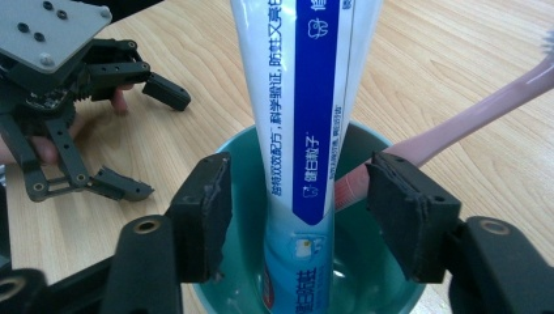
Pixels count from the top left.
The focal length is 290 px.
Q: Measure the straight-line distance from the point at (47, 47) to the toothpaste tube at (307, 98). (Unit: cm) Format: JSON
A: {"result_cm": 16.0}
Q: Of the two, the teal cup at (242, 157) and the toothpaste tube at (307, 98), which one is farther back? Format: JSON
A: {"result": "teal cup"}
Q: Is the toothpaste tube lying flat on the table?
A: No, it's upright
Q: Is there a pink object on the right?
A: Yes
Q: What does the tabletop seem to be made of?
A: Light wood or wood laminate
